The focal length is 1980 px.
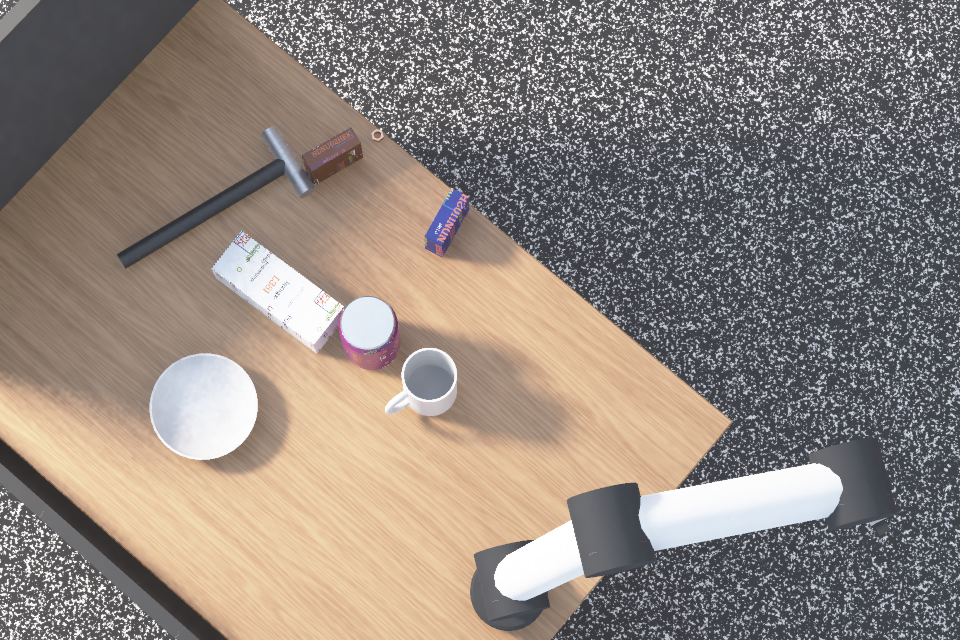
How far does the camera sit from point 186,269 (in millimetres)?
2839

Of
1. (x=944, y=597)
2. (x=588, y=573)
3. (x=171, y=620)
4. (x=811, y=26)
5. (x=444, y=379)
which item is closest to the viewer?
(x=588, y=573)

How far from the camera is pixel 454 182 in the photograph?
12.253 feet

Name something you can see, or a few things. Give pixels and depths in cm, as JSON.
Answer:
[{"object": "bowl", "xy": [203, 406], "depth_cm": 279.2}]

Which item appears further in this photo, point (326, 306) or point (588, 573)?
point (326, 306)

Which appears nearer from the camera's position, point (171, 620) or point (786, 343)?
point (171, 620)

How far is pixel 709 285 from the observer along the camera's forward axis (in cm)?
369.6

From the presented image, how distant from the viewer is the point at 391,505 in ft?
9.08

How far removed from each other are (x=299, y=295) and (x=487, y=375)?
290mm

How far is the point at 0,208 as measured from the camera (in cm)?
284.8

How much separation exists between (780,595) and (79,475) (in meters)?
1.39

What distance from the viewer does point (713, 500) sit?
219.4 cm

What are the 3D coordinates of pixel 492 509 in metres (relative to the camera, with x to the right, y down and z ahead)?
(0.018, 0.266, 2.769)

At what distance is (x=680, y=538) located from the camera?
2.19 meters

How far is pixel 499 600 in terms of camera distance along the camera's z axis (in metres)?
2.52

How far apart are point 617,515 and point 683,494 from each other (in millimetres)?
88

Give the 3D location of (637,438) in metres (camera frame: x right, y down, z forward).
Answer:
(0.223, 0.167, 2.792)

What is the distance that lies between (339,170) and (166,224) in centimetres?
26.1
